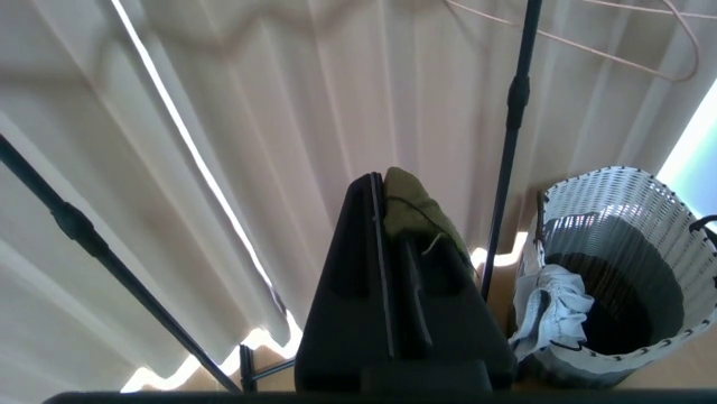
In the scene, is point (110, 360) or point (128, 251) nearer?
point (128, 251)

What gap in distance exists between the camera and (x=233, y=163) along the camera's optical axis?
2.444 ft

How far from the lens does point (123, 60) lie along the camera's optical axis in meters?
0.542

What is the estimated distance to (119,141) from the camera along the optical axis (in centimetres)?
68.2

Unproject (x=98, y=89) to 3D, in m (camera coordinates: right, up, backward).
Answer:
(-0.424, 0.179, -0.612)

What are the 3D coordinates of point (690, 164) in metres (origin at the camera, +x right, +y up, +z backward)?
(1.085, 0.105, -1.187)

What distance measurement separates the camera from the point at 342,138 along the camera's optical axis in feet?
2.731

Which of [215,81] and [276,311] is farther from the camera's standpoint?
[276,311]

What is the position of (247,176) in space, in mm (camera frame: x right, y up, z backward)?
(-227, 45, -785)

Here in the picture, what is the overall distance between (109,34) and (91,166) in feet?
0.835

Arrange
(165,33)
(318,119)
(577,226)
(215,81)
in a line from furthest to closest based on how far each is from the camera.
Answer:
(577,226) > (318,119) > (215,81) > (165,33)

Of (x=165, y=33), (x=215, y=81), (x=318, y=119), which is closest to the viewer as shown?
(x=165, y=33)

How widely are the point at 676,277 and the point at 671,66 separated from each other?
21.55 inches

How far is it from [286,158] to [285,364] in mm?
704

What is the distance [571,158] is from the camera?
107.9 cm

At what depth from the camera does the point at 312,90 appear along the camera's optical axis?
712 mm

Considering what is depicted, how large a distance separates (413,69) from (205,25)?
39.9 cm

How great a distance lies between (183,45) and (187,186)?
277mm

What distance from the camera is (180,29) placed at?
0.571m

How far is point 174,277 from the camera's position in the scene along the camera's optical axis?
35.45 inches

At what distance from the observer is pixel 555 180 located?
43.97 inches

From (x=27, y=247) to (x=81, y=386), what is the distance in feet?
2.033

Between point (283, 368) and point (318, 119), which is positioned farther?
point (283, 368)
